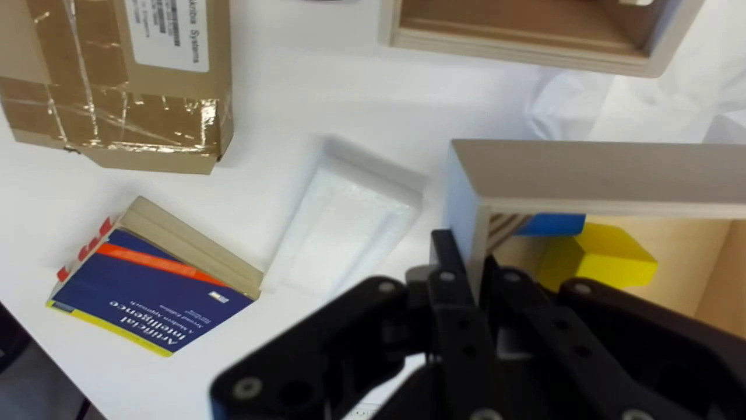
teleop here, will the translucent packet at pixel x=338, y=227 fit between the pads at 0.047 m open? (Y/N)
N.
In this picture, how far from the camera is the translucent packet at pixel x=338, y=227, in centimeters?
47.8
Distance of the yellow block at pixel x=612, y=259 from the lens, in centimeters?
16.8
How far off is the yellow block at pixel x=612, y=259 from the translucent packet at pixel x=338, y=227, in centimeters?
33.9
